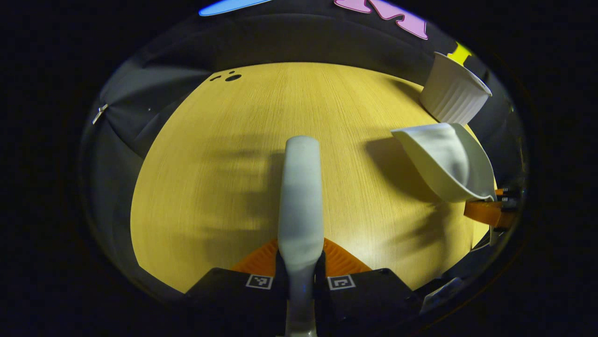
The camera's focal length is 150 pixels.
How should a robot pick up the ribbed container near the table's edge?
Grip it gently by its sides and lift it straight up, so it isn't crushed or knocked off the table.
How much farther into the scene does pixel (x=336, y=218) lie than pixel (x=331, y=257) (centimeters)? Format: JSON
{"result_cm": 7.2}
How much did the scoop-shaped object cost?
I can't tell its price from the photo.
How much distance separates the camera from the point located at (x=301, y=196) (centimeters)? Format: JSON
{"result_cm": 11.5}
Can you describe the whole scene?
A gripper with orange and black parts holds a long, pale grey object over a light wooden table. On the right are a pale scoop-shaped object, with another orange part beside it, and a white ribbed container. Dark material surrounds the table, with colourful shapes along the top.
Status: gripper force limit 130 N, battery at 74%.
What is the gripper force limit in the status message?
130 N
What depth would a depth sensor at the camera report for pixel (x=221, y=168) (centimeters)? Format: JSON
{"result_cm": 20.3}
